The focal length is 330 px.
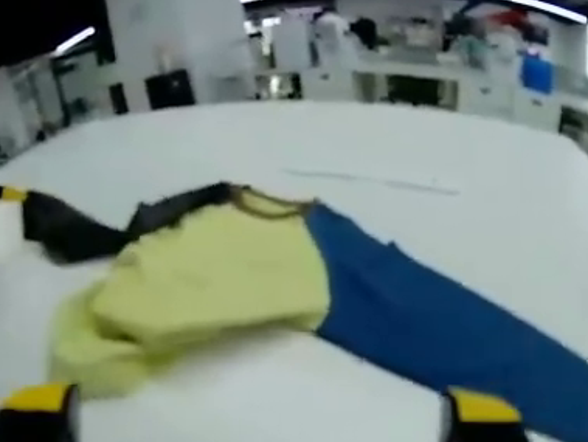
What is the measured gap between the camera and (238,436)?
0.626 ft

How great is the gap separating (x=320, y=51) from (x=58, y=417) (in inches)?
105.62

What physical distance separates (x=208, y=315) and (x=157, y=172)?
495 mm

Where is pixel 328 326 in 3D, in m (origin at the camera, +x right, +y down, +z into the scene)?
(0.031, 0.091, 0.273)

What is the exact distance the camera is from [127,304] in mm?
254

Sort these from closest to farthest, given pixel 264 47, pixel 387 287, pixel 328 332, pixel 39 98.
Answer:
pixel 328 332 → pixel 387 287 → pixel 264 47 → pixel 39 98

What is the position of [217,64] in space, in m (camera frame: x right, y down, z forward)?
(-0.665, -1.469, 2.719)

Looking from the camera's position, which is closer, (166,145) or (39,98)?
(166,145)

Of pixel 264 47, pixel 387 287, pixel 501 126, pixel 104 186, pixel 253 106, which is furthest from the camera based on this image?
pixel 264 47

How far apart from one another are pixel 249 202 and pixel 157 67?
2.729 metres

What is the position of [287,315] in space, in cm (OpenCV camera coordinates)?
(-0.4, 8.2, 27.3)

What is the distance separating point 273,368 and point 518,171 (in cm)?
60.9

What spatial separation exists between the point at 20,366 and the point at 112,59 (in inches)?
133.74

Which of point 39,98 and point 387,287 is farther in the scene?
point 39,98

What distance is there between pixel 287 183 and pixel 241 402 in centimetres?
38.0

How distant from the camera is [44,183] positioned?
73.2cm

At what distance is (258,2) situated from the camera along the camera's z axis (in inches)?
198.79

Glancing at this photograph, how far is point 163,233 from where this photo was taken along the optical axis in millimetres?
417

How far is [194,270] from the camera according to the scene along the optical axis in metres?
0.347

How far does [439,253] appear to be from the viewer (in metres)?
0.354

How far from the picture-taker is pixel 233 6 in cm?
280.5

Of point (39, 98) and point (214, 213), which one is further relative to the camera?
point (39, 98)

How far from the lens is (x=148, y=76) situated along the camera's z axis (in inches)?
104.14
